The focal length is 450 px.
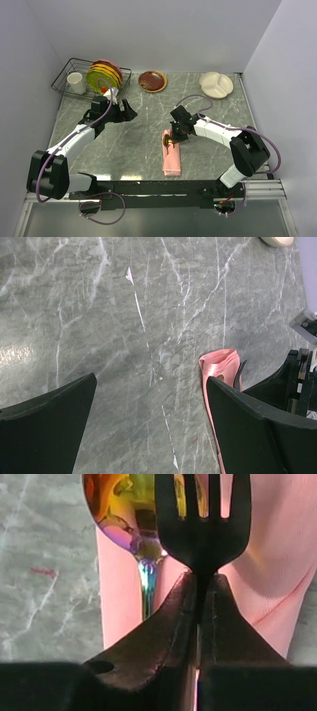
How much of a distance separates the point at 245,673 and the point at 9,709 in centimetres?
1.7

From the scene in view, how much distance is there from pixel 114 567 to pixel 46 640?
89 mm

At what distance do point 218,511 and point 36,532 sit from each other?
114mm

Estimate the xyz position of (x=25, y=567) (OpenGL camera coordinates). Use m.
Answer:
(-0.065, 0.013, -0.234)

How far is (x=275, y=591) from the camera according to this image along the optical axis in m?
0.170

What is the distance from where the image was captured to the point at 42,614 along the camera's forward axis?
0.253m

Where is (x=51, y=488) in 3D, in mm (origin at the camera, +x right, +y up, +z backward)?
(-45, 44, -194)

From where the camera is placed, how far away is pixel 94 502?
15.9 centimetres

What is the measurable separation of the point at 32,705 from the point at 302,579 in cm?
14.6

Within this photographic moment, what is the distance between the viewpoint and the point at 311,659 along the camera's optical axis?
20.2cm

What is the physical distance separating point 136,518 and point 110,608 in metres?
0.067

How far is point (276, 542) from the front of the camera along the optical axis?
154mm

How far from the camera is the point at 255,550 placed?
0.158 m

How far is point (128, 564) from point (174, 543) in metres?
0.061

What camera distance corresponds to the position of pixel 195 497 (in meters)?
0.124

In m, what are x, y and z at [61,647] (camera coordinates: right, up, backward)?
(-0.052, -0.029, -0.265)

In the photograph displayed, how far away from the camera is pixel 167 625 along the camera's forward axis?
0.332 feet

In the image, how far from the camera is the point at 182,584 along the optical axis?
5.28 inches
